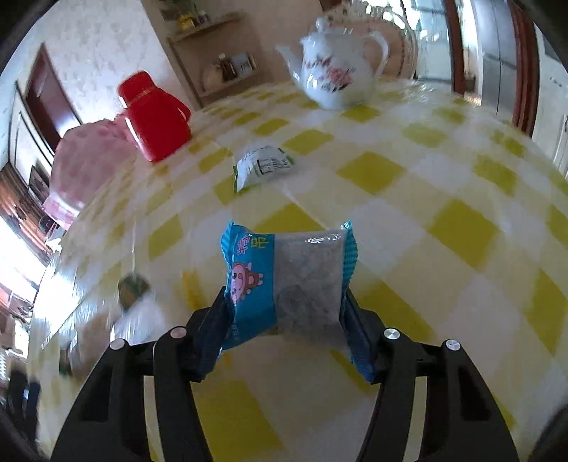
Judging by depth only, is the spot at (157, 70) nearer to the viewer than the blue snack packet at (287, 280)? No.
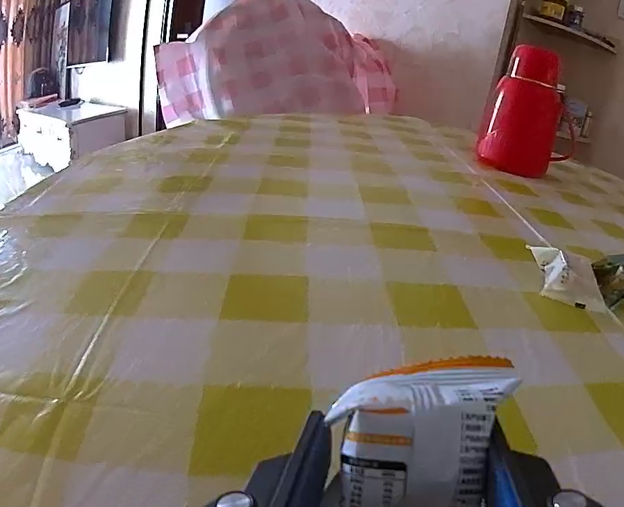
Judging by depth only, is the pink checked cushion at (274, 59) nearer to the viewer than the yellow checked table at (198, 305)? No.
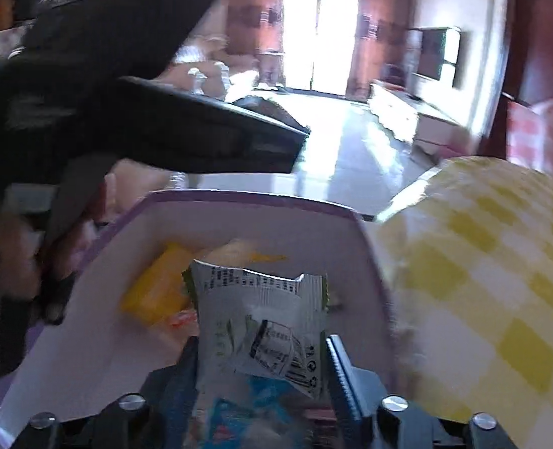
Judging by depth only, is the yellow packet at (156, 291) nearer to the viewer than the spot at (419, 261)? No.
